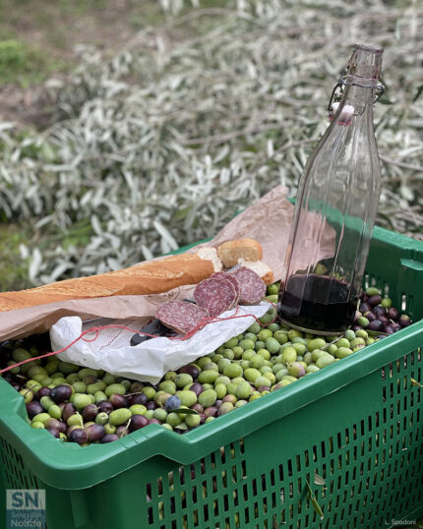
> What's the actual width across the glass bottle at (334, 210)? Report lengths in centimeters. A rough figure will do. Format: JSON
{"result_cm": 9}
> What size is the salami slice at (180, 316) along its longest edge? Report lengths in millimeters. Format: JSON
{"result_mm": 55}
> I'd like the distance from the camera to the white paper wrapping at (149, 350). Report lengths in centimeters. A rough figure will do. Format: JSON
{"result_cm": 101}
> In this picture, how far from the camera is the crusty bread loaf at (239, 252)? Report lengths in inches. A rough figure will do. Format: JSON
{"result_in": 47}
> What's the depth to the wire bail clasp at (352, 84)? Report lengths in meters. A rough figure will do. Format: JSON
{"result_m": 1.03}
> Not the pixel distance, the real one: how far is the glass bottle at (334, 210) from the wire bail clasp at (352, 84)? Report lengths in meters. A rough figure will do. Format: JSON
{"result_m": 0.14}
